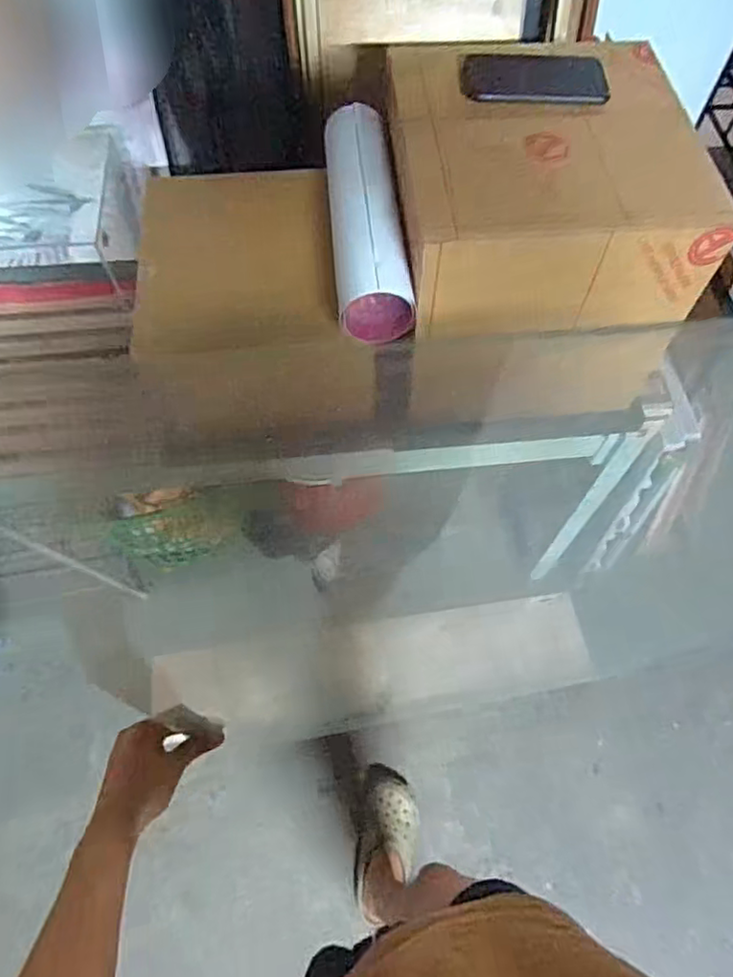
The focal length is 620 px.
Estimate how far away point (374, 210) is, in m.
0.650
